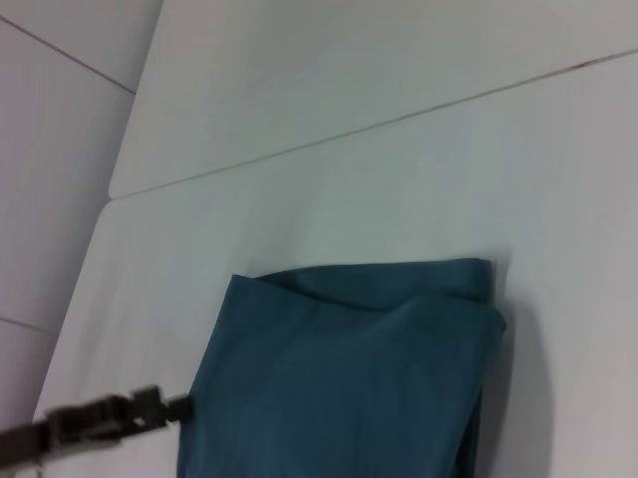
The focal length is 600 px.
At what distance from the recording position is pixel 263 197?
61.6 cm

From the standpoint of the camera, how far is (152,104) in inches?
36.13

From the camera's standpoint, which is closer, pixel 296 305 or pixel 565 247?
pixel 565 247

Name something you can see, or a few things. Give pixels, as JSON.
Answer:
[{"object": "shirt", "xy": [349, 367]}]

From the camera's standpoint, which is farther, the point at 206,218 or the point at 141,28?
the point at 141,28

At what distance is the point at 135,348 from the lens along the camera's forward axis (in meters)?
0.699

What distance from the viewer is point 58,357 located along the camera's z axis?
84.5 cm

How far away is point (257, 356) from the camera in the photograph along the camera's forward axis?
522mm

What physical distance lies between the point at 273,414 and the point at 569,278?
0.799ft

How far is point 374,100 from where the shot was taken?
54.3cm

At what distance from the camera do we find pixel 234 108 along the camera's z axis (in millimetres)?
727

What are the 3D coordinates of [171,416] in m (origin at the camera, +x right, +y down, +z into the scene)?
(-0.132, 0.151, 0.524)

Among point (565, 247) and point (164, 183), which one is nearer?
point (565, 247)

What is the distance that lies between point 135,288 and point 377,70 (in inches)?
16.05

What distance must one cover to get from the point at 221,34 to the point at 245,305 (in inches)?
16.93

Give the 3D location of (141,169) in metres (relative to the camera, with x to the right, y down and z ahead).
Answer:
(-0.261, -0.103, 0.863)

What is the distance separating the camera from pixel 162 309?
68.6 centimetres

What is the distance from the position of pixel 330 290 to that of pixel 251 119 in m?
0.280
